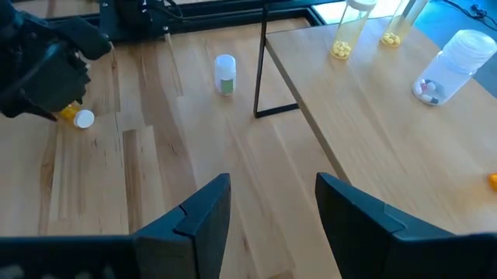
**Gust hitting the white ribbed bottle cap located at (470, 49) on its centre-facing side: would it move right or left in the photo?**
Right

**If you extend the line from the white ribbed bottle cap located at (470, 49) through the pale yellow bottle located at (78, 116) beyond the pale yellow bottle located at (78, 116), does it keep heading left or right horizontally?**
Left

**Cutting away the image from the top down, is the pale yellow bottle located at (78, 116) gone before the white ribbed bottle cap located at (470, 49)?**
No

